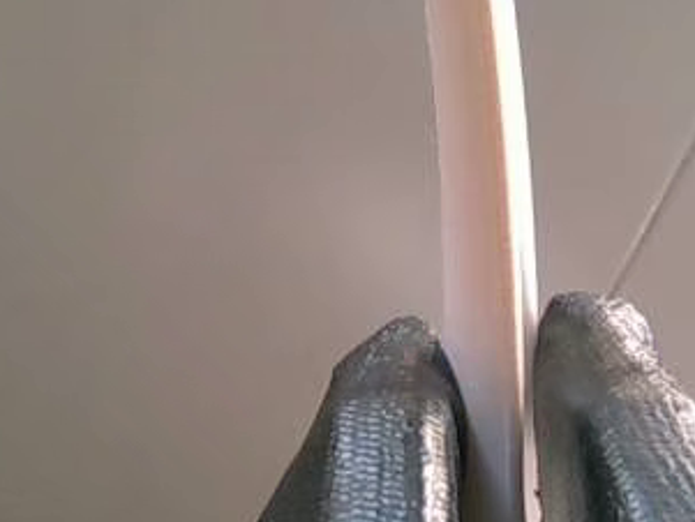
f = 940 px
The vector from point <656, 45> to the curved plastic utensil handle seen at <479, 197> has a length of 18 cm.
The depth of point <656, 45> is 24 cm.
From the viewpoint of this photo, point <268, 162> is 26 cm away.
